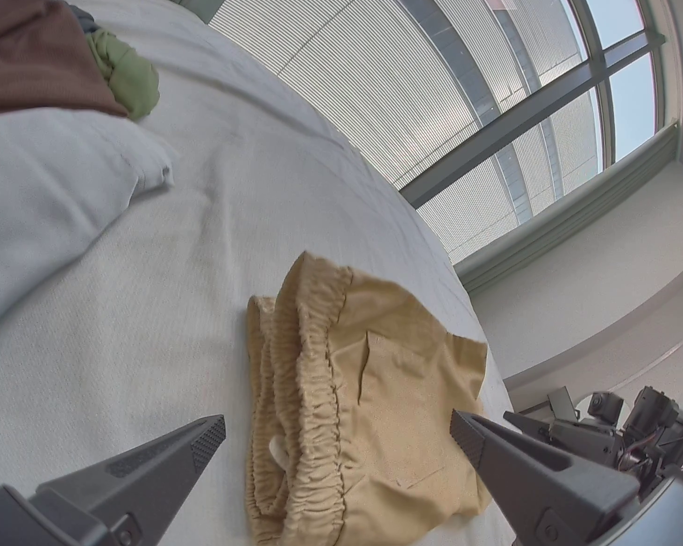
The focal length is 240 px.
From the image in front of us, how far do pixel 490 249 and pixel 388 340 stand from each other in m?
1.748

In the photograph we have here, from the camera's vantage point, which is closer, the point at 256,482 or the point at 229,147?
the point at 256,482

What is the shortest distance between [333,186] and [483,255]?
157.7cm

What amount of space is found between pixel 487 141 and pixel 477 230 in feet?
2.083

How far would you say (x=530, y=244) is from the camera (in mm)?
1544

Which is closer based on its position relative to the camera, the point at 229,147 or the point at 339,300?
the point at 339,300

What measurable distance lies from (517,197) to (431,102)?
34.72 inches

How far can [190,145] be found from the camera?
20.2 centimetres

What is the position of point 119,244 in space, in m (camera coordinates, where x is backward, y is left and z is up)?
(-0.110, 0.130, 0.020)

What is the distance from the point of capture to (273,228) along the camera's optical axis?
0.233 metres

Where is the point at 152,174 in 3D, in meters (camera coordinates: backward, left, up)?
(-0.132, 0.126, 0.069)

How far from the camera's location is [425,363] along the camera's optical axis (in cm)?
26.6

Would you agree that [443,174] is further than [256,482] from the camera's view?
Yes

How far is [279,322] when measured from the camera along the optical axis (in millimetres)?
125

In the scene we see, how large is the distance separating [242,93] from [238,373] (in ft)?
1.533

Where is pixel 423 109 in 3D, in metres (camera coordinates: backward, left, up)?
(-1.077, -0.416, 0.838)

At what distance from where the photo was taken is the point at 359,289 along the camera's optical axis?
152mm

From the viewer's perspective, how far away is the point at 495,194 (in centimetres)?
138.4

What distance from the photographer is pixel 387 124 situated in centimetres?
112.0

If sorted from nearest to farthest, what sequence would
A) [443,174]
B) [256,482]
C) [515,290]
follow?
1. [256,482]
2. [443,174]
3. [515,290]

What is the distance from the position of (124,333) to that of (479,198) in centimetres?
171.7

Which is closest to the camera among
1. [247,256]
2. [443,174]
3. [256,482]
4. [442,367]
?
[256,482]

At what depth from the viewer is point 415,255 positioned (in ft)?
2.117
